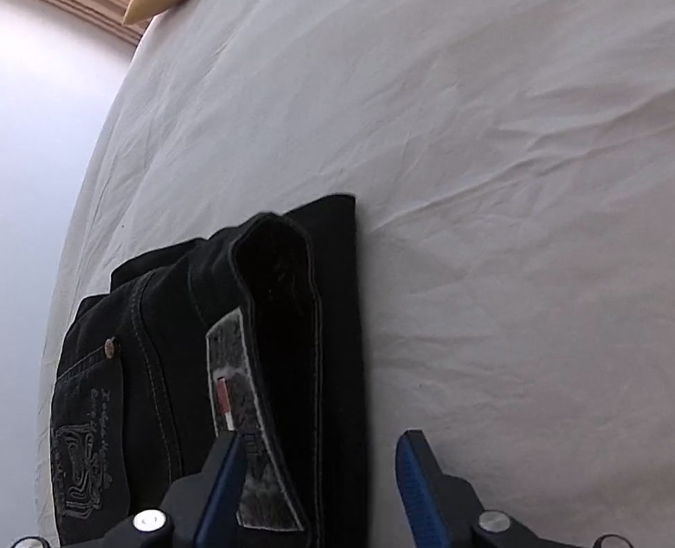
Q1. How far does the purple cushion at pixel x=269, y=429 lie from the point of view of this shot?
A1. Not in this picture.

